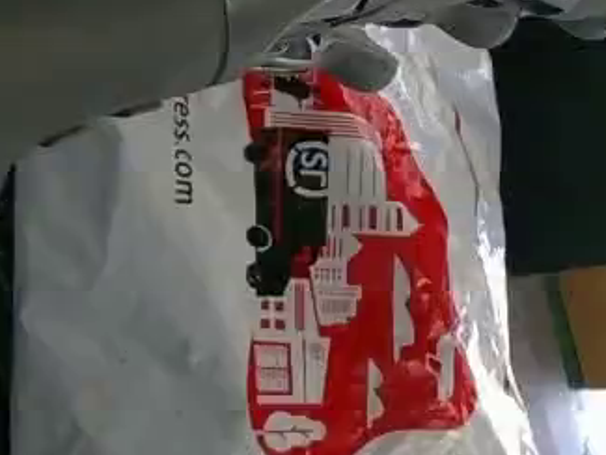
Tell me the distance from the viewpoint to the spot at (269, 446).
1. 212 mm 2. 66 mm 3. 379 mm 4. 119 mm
1.
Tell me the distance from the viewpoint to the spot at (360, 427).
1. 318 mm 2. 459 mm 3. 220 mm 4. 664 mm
3.
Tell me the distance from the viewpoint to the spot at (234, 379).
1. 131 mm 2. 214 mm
2.
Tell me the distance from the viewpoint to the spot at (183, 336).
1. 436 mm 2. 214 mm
2.
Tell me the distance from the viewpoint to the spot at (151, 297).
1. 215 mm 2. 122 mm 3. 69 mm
1.
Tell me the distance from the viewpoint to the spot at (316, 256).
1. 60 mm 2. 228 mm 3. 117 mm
2.
